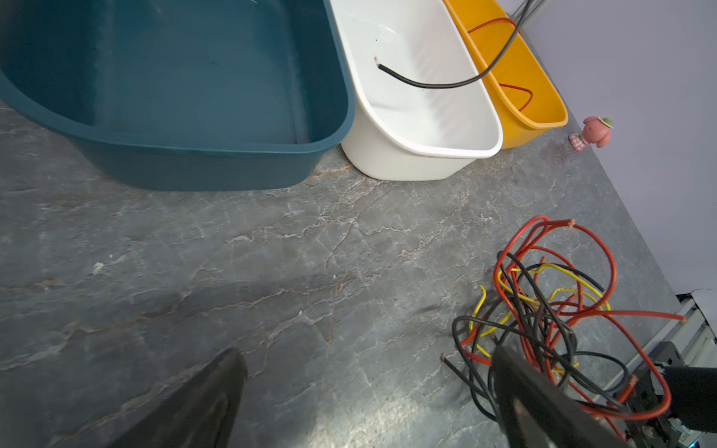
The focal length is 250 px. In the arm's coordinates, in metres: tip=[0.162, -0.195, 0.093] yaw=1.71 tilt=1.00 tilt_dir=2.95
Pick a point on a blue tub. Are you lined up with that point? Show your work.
Blue tub: at (198, 95)
Where the gripper would land if lowered straight down: (301, 361)
Error right in the image ≈ -0.097 m
Error up in the image ≈ 0.169 m
Image right, in the arm's axes = (cos(yaw), sin(yaw)) = (cos(1.71), sin(1.71)) = (-0.139, 0.990)
Image up, in the arm's axes = (-sin(yaw), cos(yaw)) = (-0.990, -0.139)
Move = error right × image right + error up × image up = -0.097 × (-0.139, 0.990) + 0.169 × (-0.990, -0.139) = (-0.154, -0.120) m
New position = tip + move = (0.162, -0.195) + (-0.154, -0.120) = (0.008, -0.315) m
Length of the move = √((-0.154)² + (-0.120)²) = 0.195 m
Lined up (within 0.02 m)? 0.195 ≥ 0.02, so no
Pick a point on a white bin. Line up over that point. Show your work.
White bin: at (419, 133)
Where the gripper would land if lowered straight down: (301, 361)
Error right in the image ≈ 0.115 m
Error up in the image ≈ 0.219 m
Image right, in the arm's axes = (cos(yaw), sin(yaw)) = (cos(1.71), sin(1.71)) = (-0.139, 0.990)
Image up, in the arm's axes = (-sin(yaw), cos(yaw)) = (-0.990, -0.139)
Move = error right × image right + error up × image up = 0.115 × (-0.139, 0.990) + 0.219 × (-0.990, -0.139) = (-0.233, 0.083) m
New position = tip + move = (0.162, -0.195) + (-0.233, 0.083) = (-0.071, -0.112) m
Length of the move = √((-0.233)² + 0.083²) = 0.247 m
Already lined up (within 0.02 m)? 0.247 ≥ 0.02, so no
